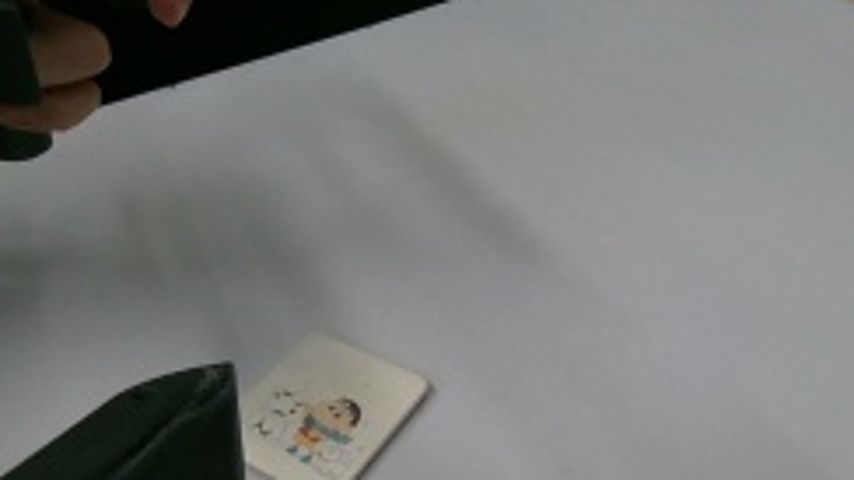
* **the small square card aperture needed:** 2 in
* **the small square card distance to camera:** 11 in
